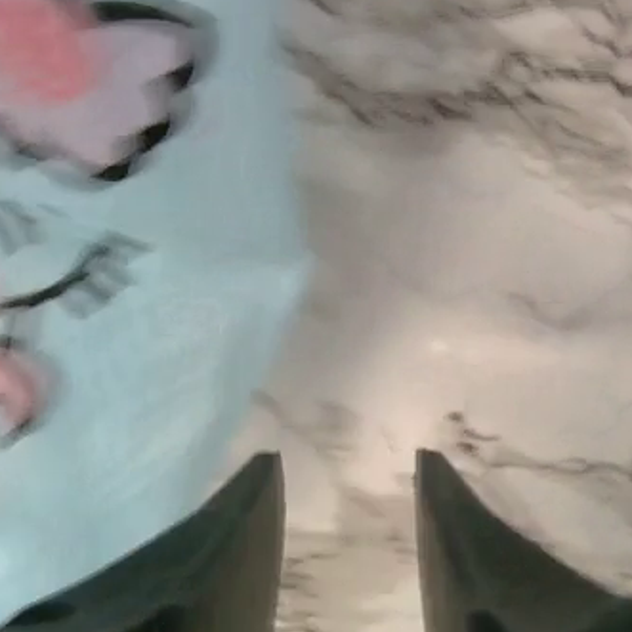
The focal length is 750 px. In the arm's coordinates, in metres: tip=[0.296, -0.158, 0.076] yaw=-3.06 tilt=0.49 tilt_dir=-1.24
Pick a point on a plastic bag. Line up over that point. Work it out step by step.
Plastic bag: pixel (35, 258)
Spot straight below the gripper: (385, 350)
Offset right in the picture ≈ -0.096 m
Offset up in the picture ≈ 0.025 m
Picture right, in the arm's axes = (cos(yaw), sin(yaw)) = (cos(-3.06), sin(-3.06)) = (-0.997, -0.082)
Picture up, in the arm's axes = (-sin(yaw), cos(yaw)) = (0.082, -0.997)
Move = offset right × picture right + offset up × picture up = -0.096 × (-0.997, -0.082) + 0.025 × (0.082, -0.997) = (0.098, -0.017) m
Goal = tip + move = (0.296, -0.158) + (0.098, -0.017) = (0.394, -0.175) m
Length of the move = √(0.098² + (-0.017)²) = 0.099 m
Already lined up (within 0.02 m)? 0.099 ≥ 0.02, so no
